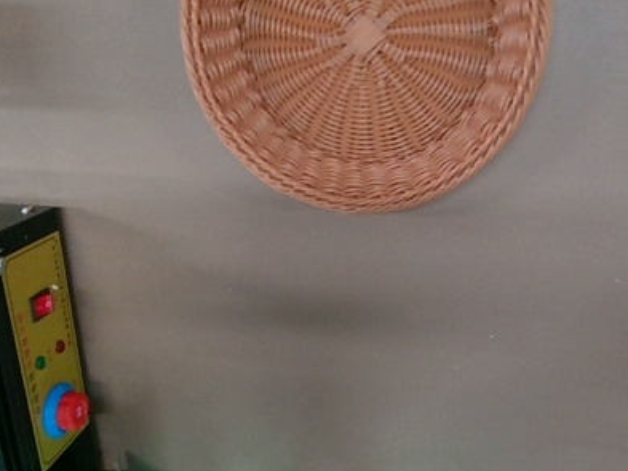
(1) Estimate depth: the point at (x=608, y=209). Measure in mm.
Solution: Close to 560 millimeters.
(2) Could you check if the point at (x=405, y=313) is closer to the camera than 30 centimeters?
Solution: No
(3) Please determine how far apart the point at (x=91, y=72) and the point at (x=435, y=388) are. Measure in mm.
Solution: Around 461 millimeters, point to point.
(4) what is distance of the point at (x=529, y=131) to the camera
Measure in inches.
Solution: Approximately 21.9 inches.
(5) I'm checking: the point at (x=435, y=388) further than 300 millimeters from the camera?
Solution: Yes
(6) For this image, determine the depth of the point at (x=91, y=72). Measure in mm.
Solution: Its depth is about 614 millimeters.
